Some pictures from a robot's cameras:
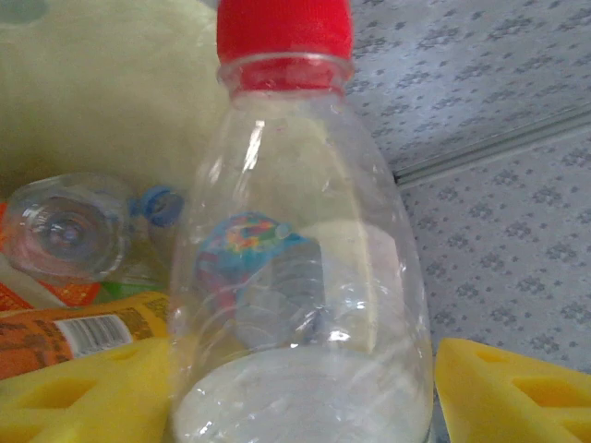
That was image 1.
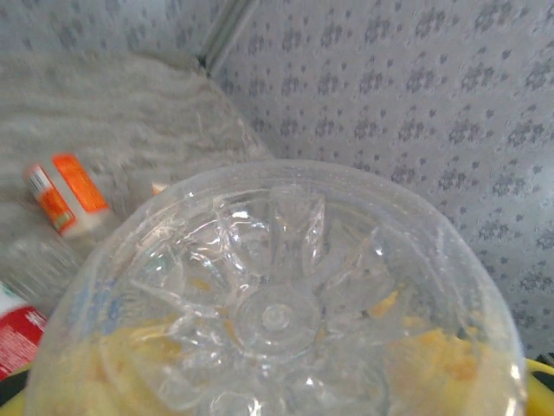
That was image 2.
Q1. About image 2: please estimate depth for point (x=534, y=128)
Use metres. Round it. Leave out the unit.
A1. 0.52

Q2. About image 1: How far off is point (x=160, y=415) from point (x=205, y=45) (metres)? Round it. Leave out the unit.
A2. 0.17

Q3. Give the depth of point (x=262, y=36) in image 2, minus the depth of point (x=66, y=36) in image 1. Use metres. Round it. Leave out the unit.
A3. 0.57

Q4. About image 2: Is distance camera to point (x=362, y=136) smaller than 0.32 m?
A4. No

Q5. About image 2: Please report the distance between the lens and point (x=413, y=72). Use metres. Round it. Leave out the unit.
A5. 0.58

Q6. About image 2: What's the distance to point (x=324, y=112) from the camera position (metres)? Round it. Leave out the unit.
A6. 0.69

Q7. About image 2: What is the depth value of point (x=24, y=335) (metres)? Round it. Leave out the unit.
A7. 0.28

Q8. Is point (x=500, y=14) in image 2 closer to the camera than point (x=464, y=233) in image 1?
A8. Yes

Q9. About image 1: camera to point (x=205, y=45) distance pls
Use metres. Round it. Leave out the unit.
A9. 0.18

